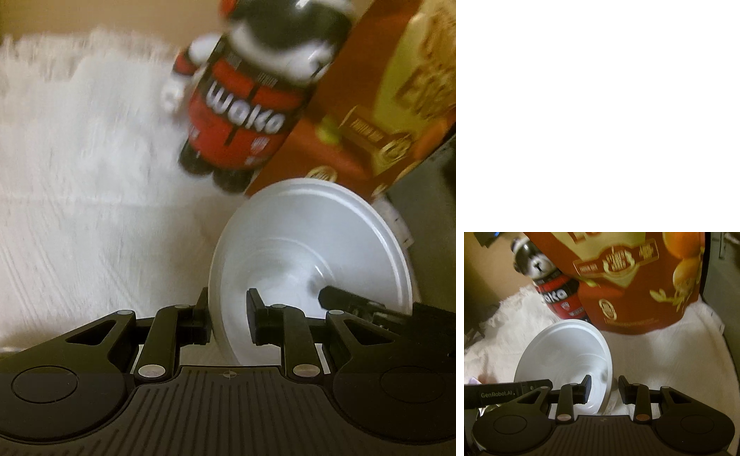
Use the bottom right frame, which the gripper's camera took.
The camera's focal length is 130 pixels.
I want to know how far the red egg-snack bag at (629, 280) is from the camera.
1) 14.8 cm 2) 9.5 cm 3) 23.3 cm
1)

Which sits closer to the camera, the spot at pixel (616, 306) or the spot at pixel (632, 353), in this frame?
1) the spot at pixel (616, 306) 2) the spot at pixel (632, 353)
1)

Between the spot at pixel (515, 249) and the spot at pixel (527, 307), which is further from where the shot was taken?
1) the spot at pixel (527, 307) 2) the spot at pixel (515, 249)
1)

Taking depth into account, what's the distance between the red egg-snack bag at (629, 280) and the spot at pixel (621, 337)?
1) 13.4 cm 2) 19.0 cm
1)

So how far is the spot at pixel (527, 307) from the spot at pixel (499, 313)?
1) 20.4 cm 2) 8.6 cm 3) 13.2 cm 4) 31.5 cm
3)

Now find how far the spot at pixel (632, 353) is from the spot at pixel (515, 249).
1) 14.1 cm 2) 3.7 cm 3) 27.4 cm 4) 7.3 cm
3)

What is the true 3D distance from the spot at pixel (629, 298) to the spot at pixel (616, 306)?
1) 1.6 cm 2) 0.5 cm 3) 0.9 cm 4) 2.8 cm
4)

